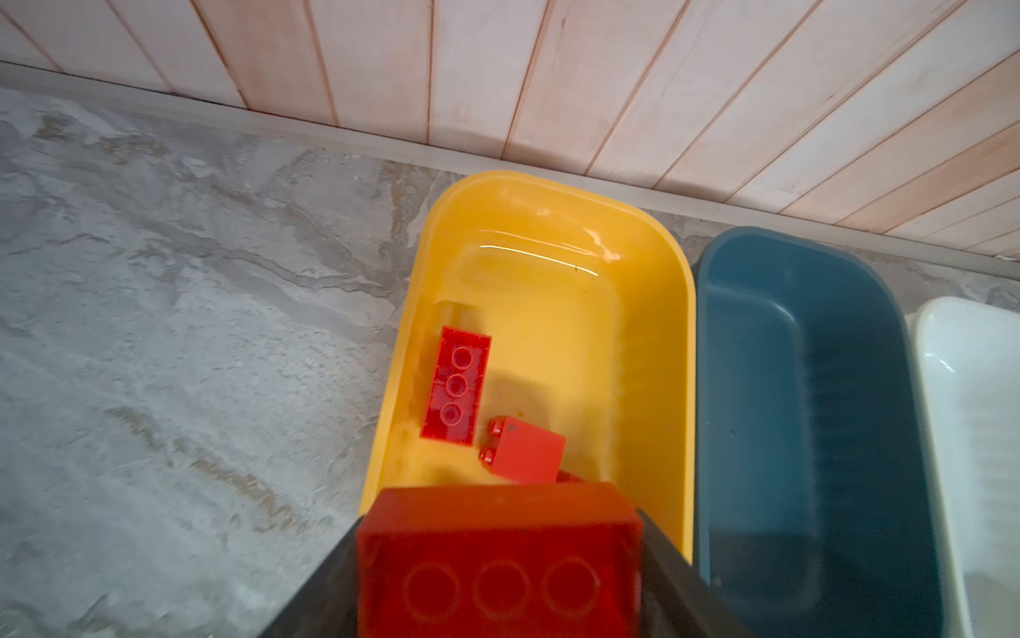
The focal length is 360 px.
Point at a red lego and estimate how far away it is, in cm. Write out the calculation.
Pixel: (458, 377)
Edges: (432, 381), (481, 390)
Size in the image = sqrt((481 - 432)^2 + (390 - 381)^2) = 50 px
True size: about 3.0 cm
Distance from the camera = focal length * true size / size in the image = 360 * 3.0 / 50 = 21.6 cm
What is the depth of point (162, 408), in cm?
20.4
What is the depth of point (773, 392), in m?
0.28
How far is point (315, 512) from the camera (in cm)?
20.8
